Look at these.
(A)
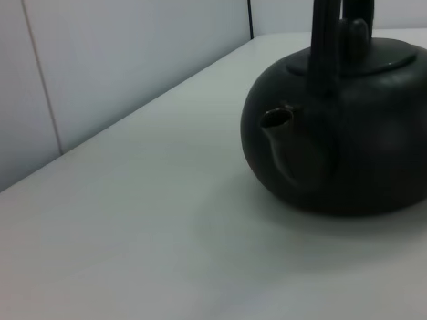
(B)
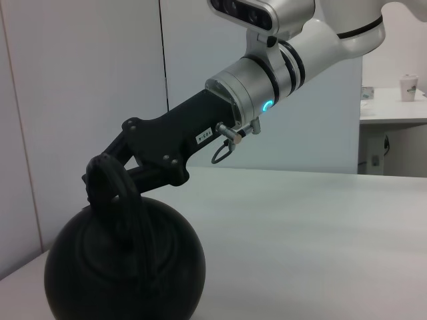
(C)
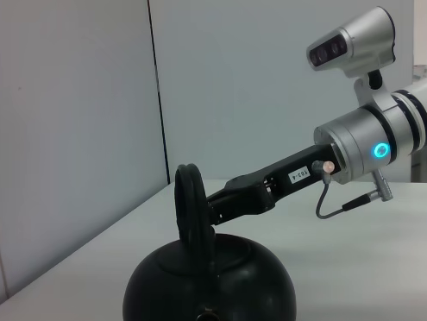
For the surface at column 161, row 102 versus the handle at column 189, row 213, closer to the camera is the handle at column 189, row 213.
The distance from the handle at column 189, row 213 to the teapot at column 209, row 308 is 2.7 in.
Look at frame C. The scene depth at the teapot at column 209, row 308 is 14.3 in.
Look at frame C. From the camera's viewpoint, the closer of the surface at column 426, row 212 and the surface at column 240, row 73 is the surface at column 426, row 212.
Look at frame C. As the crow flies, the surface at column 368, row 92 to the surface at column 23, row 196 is 15.3 in.
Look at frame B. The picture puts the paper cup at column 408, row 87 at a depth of 80.1 in.
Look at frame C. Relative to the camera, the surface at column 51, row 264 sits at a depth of 25.4 in.
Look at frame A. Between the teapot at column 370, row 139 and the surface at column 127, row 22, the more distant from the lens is the surface at column 127, row 22.
